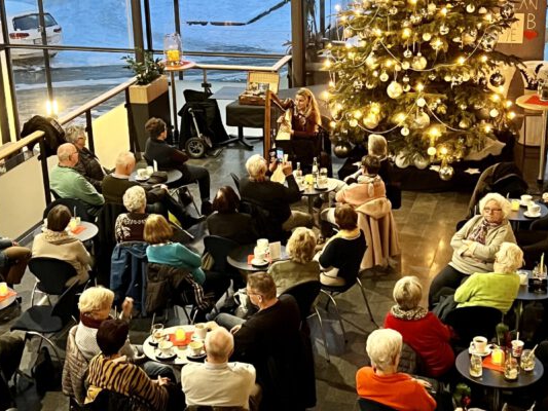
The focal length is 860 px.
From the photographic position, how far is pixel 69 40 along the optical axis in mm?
30688

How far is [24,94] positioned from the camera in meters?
21.7

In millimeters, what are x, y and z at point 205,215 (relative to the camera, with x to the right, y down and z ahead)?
(-770, 109, 9596)

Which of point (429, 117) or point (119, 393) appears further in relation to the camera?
point (429, 117)

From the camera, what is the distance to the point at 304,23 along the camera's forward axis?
41.8 ft

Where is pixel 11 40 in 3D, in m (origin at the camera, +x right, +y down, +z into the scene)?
(-5.26, -3.31, 17.27)

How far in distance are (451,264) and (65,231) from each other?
317 cm

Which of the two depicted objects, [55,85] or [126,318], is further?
[55,85]

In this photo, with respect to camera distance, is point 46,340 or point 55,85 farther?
point 55,85

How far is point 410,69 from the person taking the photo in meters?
9.65

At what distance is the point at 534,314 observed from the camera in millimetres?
6674

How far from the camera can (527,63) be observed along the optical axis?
11162mm

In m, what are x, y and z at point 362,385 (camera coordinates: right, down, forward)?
(0.49, 1.00, 4.77)

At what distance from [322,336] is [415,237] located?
7.76 feet

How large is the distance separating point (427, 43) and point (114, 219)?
4138mm

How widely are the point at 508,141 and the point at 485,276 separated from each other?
4.64 meters

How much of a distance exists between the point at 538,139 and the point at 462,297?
20.3ft

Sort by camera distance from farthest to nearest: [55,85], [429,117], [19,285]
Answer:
1. [55,85]
2. [429,117]
3. [19,285]

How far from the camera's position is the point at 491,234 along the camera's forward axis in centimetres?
676

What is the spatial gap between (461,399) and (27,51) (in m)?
21.7

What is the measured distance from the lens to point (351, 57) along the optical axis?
9755mm

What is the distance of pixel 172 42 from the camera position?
40.8 feet

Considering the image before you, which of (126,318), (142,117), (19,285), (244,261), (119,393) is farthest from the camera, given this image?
(142,117)
